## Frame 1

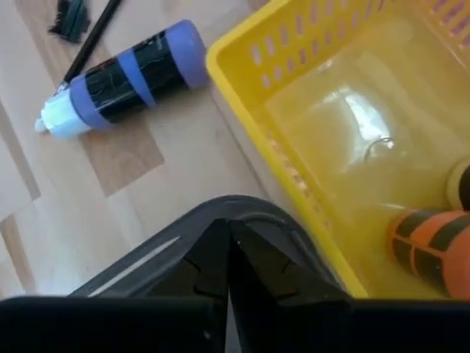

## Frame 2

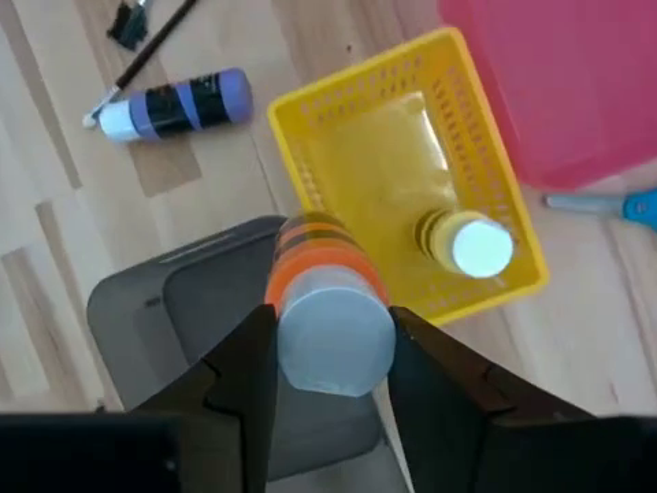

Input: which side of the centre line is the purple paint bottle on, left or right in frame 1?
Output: Left
